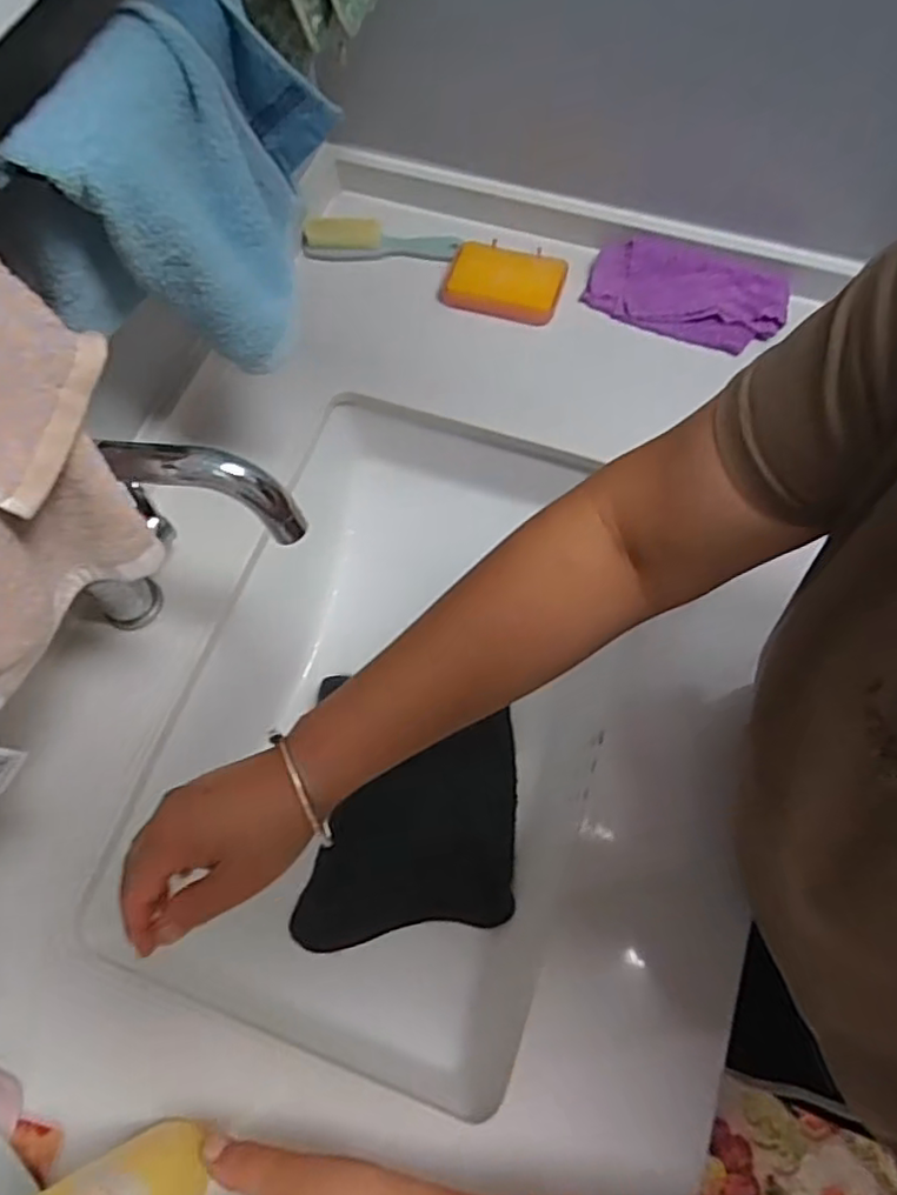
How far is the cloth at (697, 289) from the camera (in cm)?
74.1
